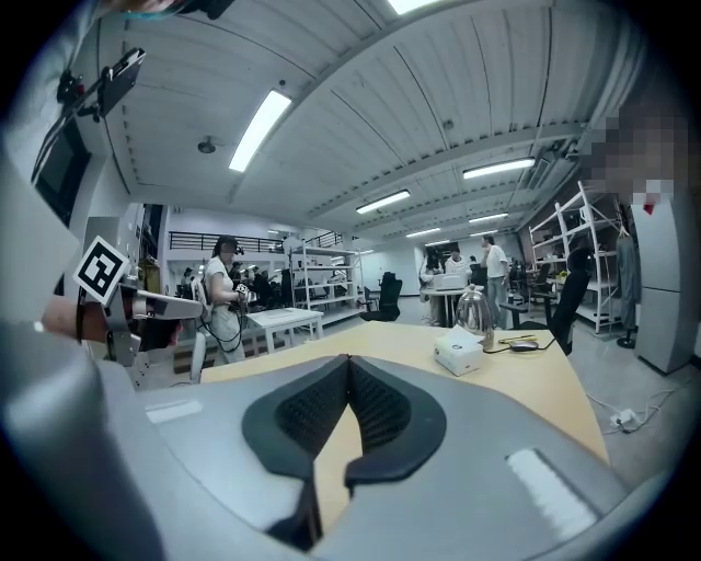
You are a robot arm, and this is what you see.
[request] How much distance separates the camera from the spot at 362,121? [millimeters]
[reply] Roughly 1539 mm from the viewpoint.
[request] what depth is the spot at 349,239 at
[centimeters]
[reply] The spot at 349,239 sits about 515.6 cm away.
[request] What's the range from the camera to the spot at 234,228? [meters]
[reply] 6.232 m, roughly.
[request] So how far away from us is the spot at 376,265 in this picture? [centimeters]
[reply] I'd say 603.6 cm.
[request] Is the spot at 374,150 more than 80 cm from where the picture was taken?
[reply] yes
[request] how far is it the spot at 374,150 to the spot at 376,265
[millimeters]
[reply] Around 4268 mm.
